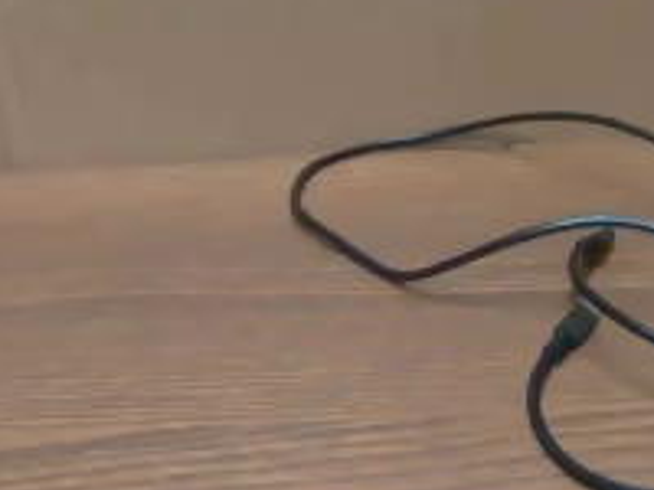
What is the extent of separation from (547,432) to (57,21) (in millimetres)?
368

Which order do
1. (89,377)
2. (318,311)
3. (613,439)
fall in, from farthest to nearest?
(318,311) > (89,377) > (613,439)

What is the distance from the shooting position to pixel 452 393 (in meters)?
0.42

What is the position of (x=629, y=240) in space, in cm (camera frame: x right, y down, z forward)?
(14.8, -0.3, 52.6)

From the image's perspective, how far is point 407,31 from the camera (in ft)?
1.99

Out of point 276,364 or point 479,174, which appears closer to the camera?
point 276,364

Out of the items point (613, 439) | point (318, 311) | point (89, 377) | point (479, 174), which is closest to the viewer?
point (613, 439)

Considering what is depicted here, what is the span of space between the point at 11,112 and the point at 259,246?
0.631 ft

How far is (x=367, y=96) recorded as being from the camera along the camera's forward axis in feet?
2.05

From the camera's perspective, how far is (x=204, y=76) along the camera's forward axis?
0.62 m

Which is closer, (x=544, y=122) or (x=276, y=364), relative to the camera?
(x=276, y=364)

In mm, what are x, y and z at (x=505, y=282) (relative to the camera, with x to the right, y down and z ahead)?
(82, 17, 496)

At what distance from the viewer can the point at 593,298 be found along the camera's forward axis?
467 millimetres

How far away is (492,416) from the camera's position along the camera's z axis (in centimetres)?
41.1

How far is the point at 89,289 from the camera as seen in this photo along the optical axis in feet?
1.66

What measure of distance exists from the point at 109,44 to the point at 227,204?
0.392 ft

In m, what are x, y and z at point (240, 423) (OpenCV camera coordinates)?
(-0.034, 0.068, 0.412)

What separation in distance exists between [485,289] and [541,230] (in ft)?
0.16

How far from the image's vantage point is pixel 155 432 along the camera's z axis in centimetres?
40.8

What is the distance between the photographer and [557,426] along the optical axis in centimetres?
40.3

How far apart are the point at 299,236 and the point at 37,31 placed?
0.20 metres

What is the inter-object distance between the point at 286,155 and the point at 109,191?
0.11 meters

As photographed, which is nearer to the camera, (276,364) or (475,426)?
(475,426)
